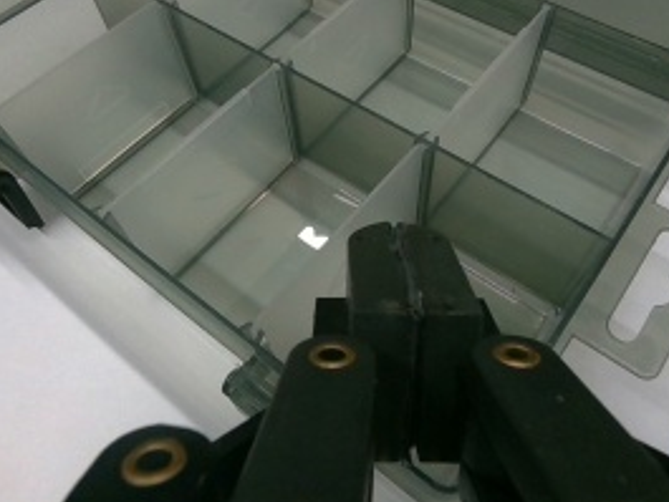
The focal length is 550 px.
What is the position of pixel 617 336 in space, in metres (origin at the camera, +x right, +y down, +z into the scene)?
(0.059, 0.018, 0.113)

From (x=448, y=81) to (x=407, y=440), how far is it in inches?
5.93

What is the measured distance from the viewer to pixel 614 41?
14.9cm

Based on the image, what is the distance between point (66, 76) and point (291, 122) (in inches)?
2.54

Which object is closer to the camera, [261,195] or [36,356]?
[36,356]

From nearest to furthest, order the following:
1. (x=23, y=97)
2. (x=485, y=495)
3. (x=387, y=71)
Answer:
(x=485, y=495)
(x=23, y=97)
(x=387, y=71)

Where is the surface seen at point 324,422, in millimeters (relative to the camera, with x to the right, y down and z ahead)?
(-1, 18, 57)

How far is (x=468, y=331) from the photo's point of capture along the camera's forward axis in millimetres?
72

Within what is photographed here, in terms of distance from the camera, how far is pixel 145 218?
13.9cm

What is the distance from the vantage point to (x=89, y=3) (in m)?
0.197

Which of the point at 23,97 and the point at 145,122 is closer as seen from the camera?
the point at 23,97

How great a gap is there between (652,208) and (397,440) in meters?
0.089

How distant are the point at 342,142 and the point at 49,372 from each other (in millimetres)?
104

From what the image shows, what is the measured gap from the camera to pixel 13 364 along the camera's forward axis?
0.155 meters

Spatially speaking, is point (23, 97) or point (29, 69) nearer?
point (23, 97)

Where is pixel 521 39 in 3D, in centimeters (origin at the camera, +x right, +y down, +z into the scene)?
(5.1, -5.8, 14.7)

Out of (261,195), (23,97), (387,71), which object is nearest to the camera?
(23,97)

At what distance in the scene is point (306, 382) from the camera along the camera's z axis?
0.063 m

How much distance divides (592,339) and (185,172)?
10.3cm

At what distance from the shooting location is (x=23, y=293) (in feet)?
0.543

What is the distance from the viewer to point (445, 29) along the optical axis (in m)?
0.187

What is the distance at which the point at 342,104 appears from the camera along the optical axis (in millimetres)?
144

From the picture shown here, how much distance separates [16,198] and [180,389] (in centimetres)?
7.5
